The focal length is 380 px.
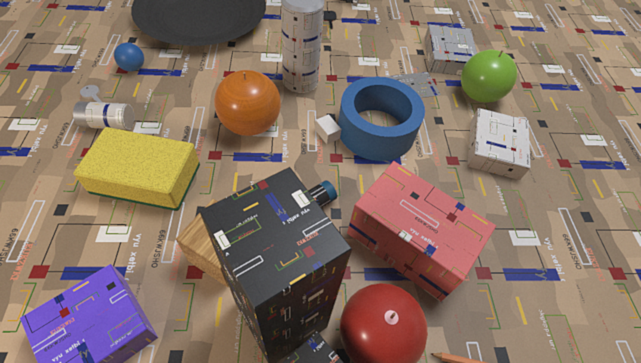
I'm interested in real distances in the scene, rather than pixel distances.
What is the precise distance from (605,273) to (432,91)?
32.1cm

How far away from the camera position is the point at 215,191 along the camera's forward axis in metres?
0.454

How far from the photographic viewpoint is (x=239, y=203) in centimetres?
23.3

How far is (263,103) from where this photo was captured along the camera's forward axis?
1.491 ft

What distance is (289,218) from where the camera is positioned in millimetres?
229

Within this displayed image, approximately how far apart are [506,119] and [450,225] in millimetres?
228

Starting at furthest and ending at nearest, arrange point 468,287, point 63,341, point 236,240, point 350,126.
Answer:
point 350,126
point 468,287
point 63,341
point 236,240

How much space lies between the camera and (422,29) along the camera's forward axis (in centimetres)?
67.0

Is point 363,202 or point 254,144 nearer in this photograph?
point 363,202

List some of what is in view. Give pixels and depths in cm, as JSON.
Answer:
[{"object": "sponge", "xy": [139, 169], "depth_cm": 41.6}, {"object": "box", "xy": [90, 323], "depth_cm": 32.8}, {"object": "key", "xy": [329, 17], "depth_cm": 66.6}]

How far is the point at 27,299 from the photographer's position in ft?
1.216

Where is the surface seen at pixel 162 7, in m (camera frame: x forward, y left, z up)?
(0.647, 0.270, 0.297)

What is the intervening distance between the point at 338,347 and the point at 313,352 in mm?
80

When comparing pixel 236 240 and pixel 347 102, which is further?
pixel 347 102

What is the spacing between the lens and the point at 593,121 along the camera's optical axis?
566 mm

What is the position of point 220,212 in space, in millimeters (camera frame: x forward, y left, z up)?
(229, 60, -18)

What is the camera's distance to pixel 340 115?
49.4 centimetres

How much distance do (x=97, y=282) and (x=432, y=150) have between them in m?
0.416
